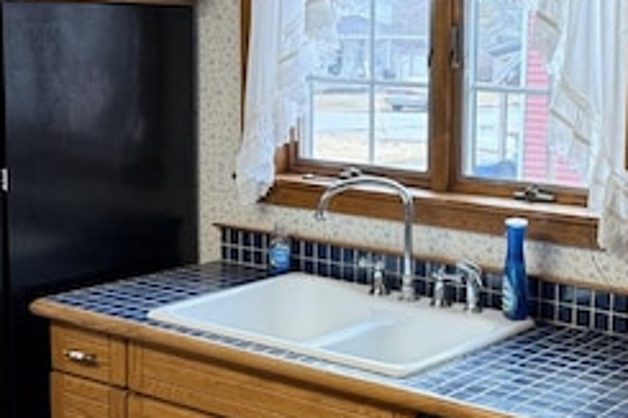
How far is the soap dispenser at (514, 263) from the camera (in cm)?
283.8
